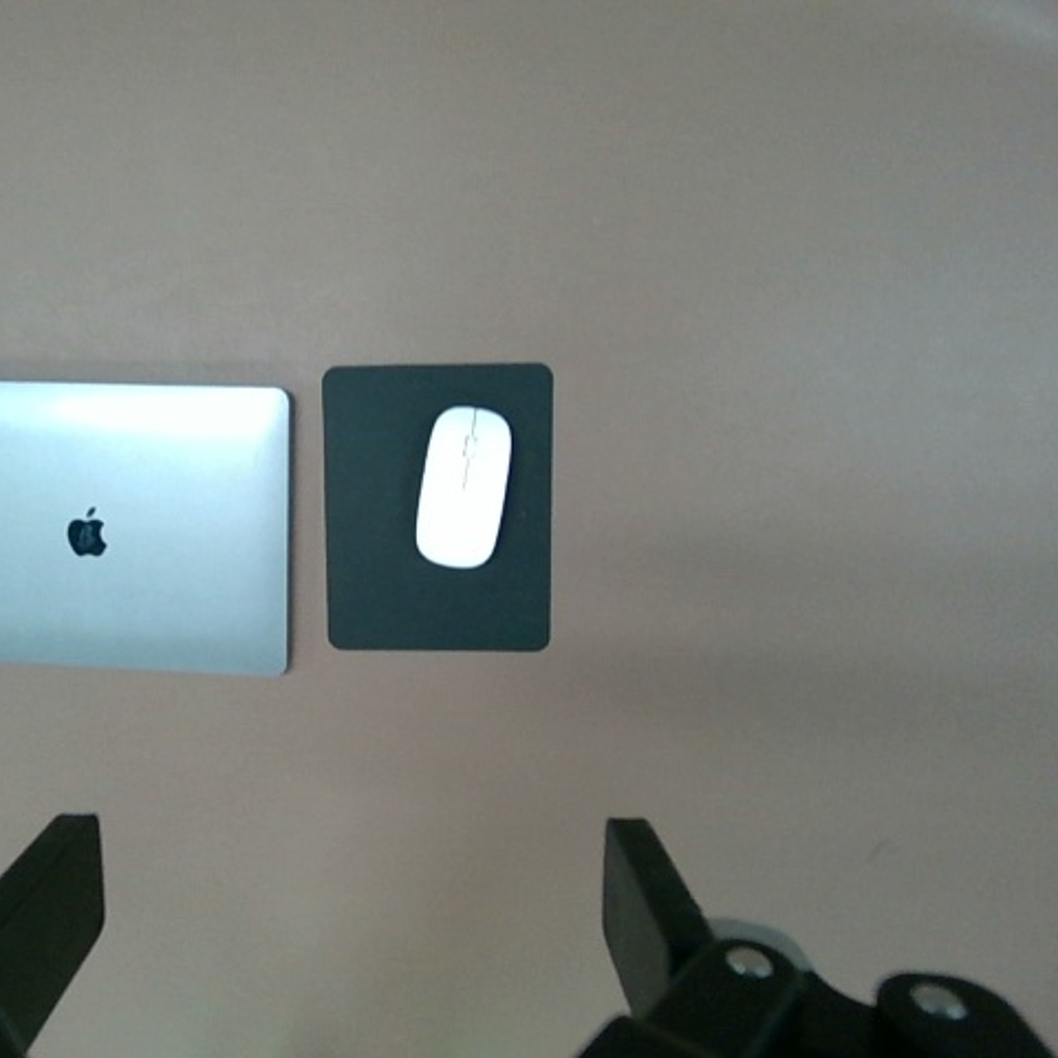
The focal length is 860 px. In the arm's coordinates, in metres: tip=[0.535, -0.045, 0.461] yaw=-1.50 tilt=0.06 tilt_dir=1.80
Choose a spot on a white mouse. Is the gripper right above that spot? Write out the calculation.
White mouse: pixel (470, 441)
Where the gripper would land: (432, 561)
Gap right in the picture: about 0.028 m
Gap up in the picture: about 0.086 m
Picture right, in the arm's axes = (cos(yaw), sin(yaw)) = (cos(-1.50), sin(-1.50)) = (0.071, -0.997)
Picture up, in the arm's axes = (-sin(yaw), cos(yaw)) = (0.997, 0.071)
Move = gap right * picture right + gap up * picture up = 0.028 * (0.071, -0.997) + 0.086 * (0.997, 0.071) = (0.088, -0.022) m
Goal = tip + move = (0.535, -0.045) + (0.088, -0.022) = (0.623, -0.067) m
Length of the move = sqrt(0.088^2 + (-0.022)^2) = 0.091 m
Lined up (within 0.02 m)? 0.091 >= 0.02, so no
